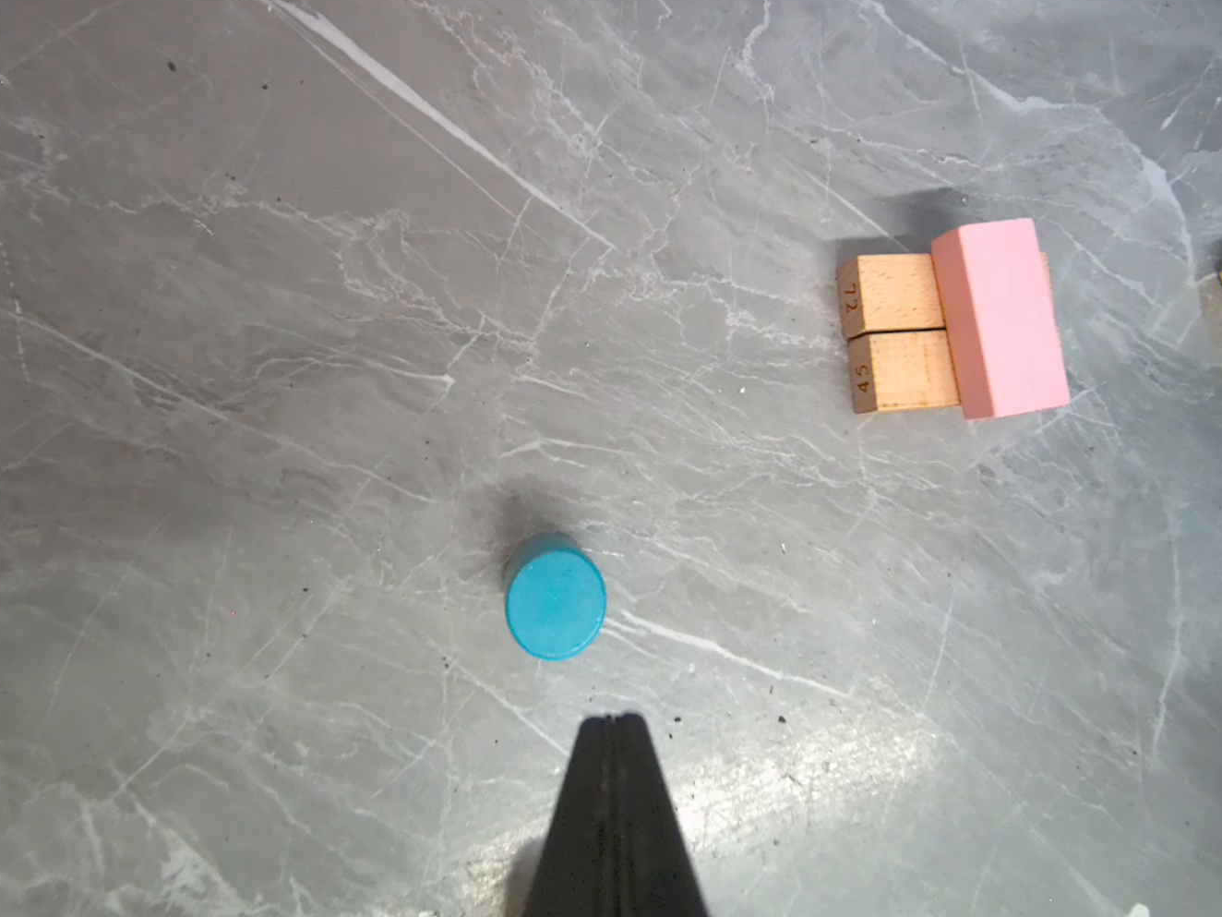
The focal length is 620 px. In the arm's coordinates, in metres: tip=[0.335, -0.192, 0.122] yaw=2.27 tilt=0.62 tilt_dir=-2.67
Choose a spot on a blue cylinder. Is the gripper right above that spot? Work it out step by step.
Blue cylinder: pixel (556, 597)
Spot straight below the gripper: (561, 635)
Offset right in the picture ~ -0.001 m
Offset up in the picture ~ 0.009 m
Picture right, in the arm's axes = (cos(yaw), sin(yaw)) = (cos(2.27), sin(2.27)) = (-0.644, 0.765)
Picture up, in the arm's axes = (-sin(yaw), cos(yaw)) = (-0.765, -0.644)
Move = offset right * picture right + offset up * picture up = -0.001 * (-0.644, 0.765) + 0.009 * (-0.765, -0.644) = (-0.006, -0.007) m
Target = tip + move = (0.335, -0.192) + (-0.006, -0.007) = (0.329, -0.199) m
Distance to move = sqrt((-0.006)**2 + (-0.007)**2) = 0.009 m
Lined up (within 0.02 m)? 0.009 < 0.02, so yes
